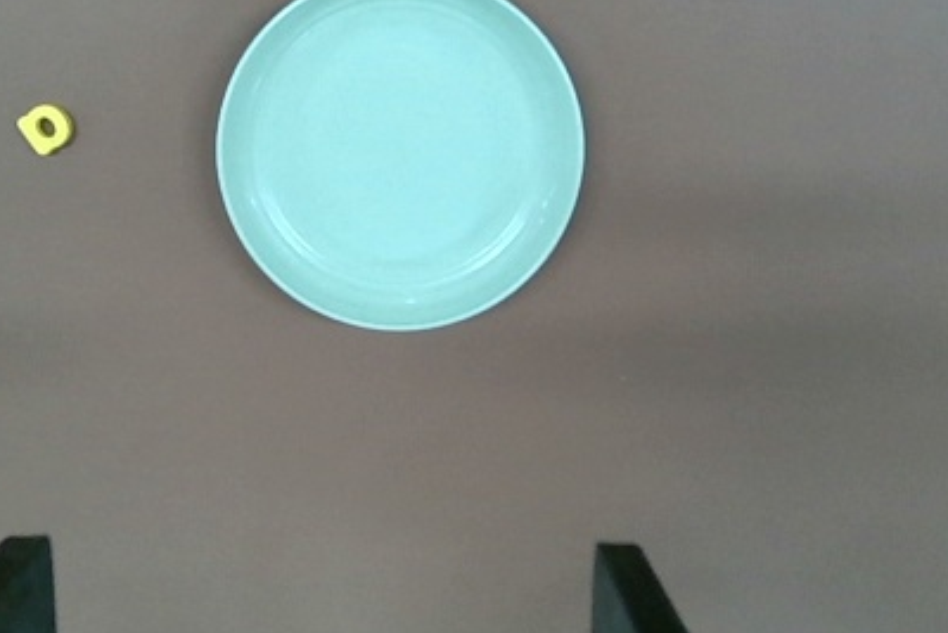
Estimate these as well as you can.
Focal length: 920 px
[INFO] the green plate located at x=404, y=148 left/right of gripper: Right.
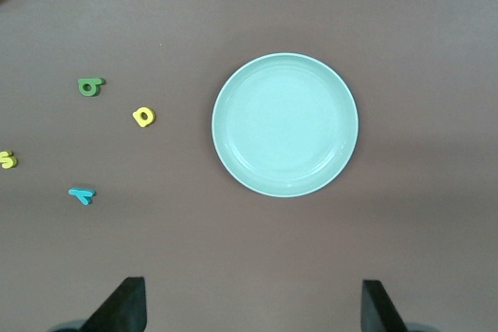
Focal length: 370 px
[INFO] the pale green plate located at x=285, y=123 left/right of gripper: Right.
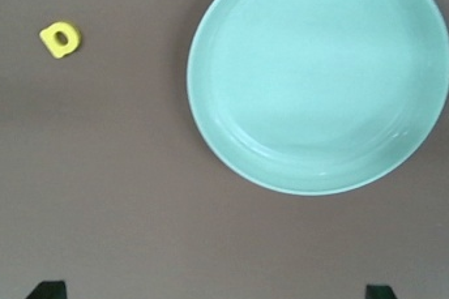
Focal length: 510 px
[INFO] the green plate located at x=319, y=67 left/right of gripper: Right.
